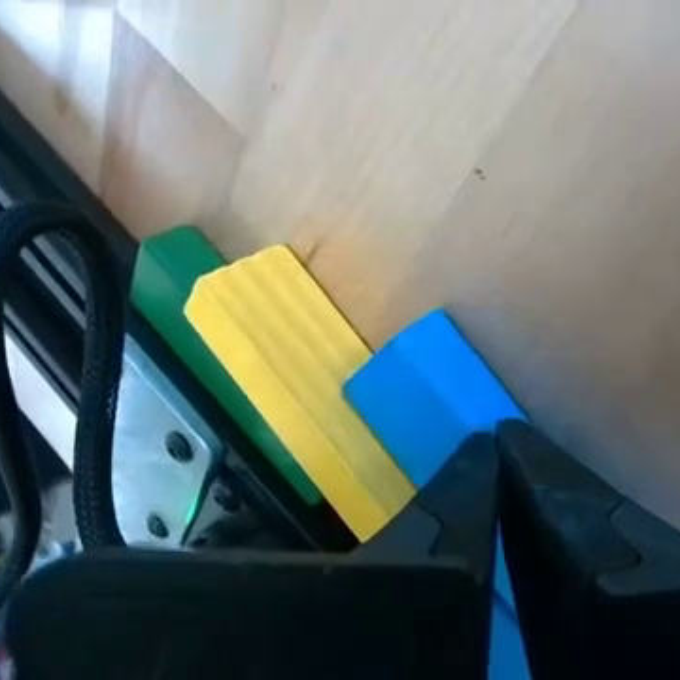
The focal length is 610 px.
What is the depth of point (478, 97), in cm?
9.1
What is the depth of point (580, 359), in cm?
10.1
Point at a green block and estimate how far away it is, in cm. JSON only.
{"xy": [176, 255], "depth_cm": 14.3}
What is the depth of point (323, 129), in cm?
11.1
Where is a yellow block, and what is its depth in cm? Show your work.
Location: (265, 318)
Opposite edges: (268, 421), (365, 345)
Apparent span = √((365 - 268)² + (421 - 345)²) = 123 px
Actual span ≈ 2.5 cm
Depth = focal length · actual span / apparent span = 610 · 2.5 / 123 = 12.4 cm
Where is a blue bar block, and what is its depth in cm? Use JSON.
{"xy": [427, 397], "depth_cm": 10.7}
